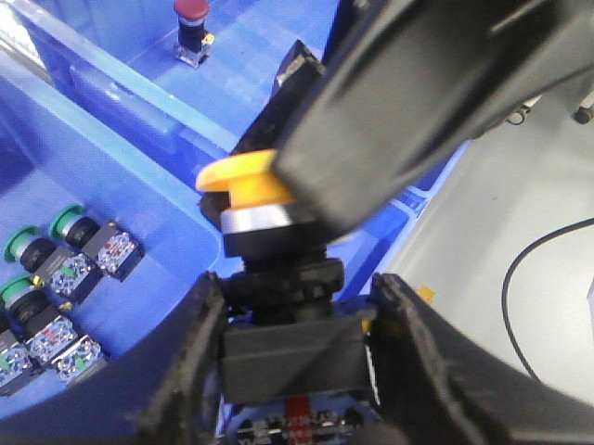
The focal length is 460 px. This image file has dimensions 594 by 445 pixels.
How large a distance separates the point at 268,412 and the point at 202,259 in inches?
10.28

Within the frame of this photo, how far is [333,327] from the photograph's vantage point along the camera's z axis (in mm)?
99

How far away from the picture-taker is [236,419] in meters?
0.10

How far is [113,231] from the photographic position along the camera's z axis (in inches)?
16.38

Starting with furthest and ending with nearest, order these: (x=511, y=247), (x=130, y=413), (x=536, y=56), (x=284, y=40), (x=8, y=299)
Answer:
1. (x=511, y=247)
2. (x=284, y=40)
3. (x=8, y=299)
4. (x=536, y=56)
5. (x=130, y=413)

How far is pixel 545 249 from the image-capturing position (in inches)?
53.58

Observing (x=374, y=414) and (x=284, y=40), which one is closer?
(x=374, y=414)

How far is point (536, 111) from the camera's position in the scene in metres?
1.66

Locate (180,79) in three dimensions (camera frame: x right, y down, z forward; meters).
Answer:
(-0.142, -0.151, 0.558)

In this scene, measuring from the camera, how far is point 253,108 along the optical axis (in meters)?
0.55

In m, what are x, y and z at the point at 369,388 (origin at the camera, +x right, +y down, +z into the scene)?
(0.016, 0.041, 0.102)

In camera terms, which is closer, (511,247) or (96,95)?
(96,95)

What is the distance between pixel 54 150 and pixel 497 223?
130.3 centimetres

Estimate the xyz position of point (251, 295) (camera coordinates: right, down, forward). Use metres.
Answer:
(-0.011, 0.021, 0.107)

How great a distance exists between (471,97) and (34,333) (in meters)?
0.39

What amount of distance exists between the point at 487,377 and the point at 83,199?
0.44 meters

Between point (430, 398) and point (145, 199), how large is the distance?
284 mm

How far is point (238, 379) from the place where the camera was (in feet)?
0.33

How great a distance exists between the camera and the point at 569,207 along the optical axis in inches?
56.41

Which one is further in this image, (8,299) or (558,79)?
(8,299)

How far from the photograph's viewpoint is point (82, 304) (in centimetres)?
40.7

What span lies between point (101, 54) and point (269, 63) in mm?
270

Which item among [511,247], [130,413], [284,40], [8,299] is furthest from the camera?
[511,247]
